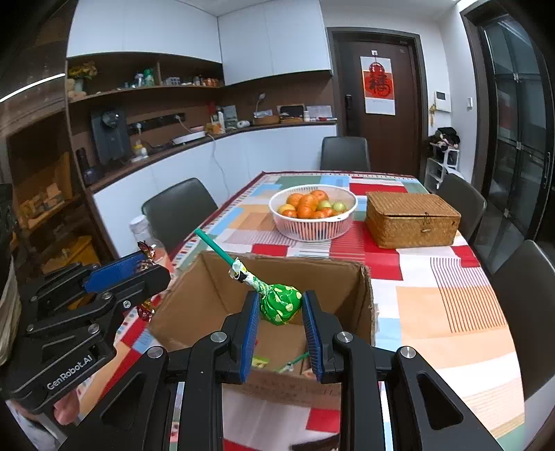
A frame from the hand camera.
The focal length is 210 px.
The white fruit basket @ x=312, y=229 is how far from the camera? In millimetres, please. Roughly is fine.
524
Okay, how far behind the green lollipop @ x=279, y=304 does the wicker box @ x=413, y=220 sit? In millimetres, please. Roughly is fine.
325
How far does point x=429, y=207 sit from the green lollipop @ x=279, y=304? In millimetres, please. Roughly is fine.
542
